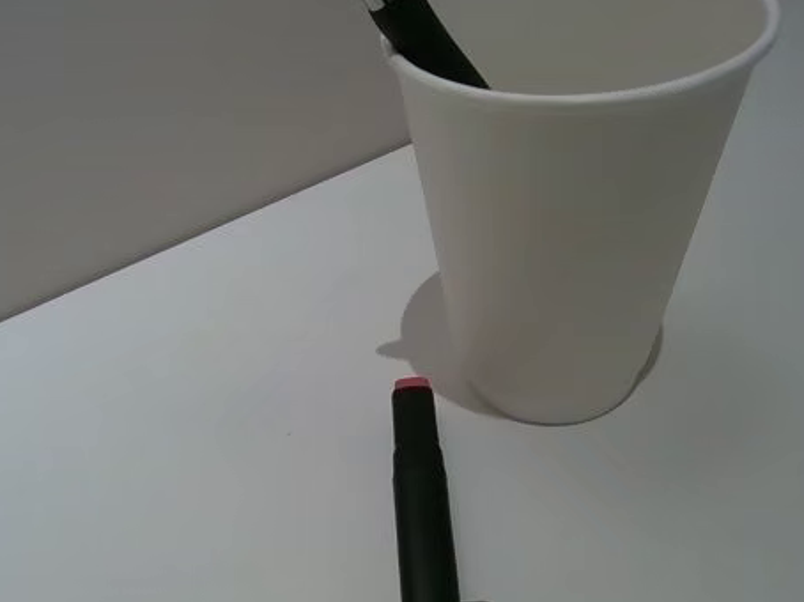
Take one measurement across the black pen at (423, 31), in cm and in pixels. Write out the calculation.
Physical span ≈ 1.1 cm
Endpoints: (397, 51), (439, 21)
Span in the image = sqrt((439 - 397)^2 + (51 - 21)^2) = 52 px
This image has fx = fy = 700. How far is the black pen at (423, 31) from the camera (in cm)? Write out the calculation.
Depth = focal length * physical span / span in the image = 700 * 1.1 / 52 = 14.8 cm
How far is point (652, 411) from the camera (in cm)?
22.8
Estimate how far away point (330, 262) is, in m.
0.296
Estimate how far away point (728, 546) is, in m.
0.194
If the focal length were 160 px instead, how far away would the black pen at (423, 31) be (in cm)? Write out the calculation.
Depth = focal length * physical span / span in the image = 160 * 1.1 / 52 = 3.4 cm
